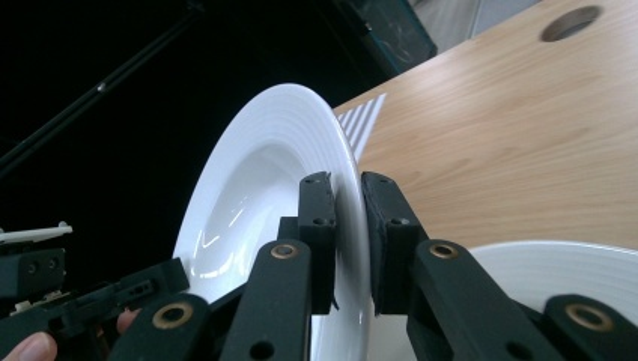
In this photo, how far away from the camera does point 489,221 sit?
0.768 feet

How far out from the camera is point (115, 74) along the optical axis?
43.59 inches

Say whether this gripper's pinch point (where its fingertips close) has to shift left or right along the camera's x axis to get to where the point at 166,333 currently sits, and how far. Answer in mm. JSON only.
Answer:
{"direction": "left", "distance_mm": 33}

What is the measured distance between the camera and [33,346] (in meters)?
0.180

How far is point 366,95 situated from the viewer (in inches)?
22.40

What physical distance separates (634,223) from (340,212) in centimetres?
18.2

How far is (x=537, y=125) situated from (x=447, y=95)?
0.139 m

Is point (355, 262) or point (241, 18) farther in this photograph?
point (241, 18)

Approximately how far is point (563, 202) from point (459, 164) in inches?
3.81

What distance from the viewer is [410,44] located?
5.984 feet

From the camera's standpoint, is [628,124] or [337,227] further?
[628,124]

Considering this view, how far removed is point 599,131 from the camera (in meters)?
0.224

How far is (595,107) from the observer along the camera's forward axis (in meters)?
0.239

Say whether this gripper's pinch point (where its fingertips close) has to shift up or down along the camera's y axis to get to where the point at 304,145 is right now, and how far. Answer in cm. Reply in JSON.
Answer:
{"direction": "up", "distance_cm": 2.2}

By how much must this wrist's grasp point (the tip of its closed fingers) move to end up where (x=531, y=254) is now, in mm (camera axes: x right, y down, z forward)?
(86, 27, 33)

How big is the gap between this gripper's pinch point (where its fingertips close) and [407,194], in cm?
21.9

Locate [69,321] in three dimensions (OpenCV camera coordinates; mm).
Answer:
(-149, 85, 194)

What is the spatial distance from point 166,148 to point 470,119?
116.6 cm

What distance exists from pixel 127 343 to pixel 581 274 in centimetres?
15.6

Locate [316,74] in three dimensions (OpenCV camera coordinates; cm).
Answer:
(-0.8, -48.8, 151.1)

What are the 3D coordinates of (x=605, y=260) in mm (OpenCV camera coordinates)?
(110, 31, 125)

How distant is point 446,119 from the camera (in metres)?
0.359

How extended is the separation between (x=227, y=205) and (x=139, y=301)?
0.281 feet

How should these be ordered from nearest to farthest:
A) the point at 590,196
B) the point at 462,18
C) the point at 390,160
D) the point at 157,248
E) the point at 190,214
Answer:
1. the point at 590,196
2. the point at 190,214
3. the point at 390,160
4. the point at 157,248
5. the point at 462,18

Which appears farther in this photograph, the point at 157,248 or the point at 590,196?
the point at 157,248

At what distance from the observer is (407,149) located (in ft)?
1.213

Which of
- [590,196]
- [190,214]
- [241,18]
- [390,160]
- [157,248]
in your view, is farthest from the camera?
[241,18]
